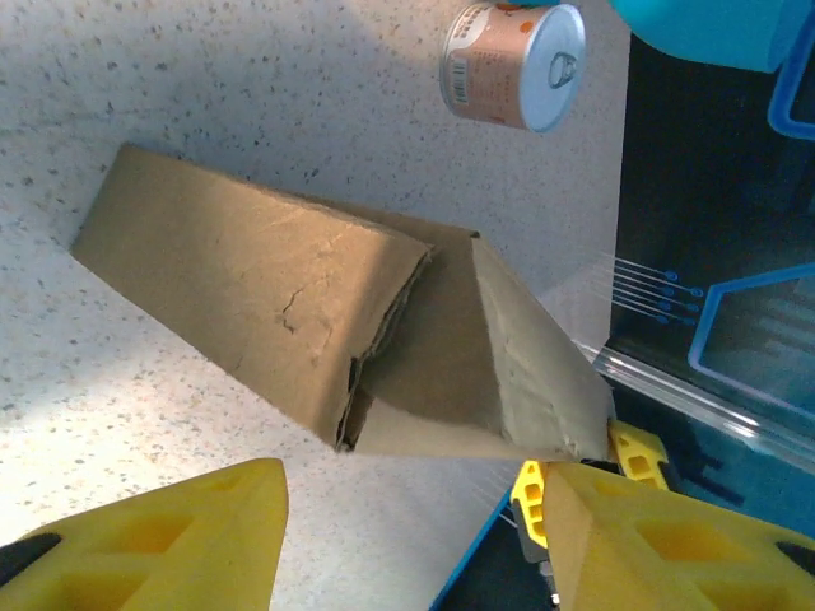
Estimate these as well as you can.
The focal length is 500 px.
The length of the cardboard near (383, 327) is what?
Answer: 0.292 m or so.
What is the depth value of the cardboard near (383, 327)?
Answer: Its depth is about 0.115 m.
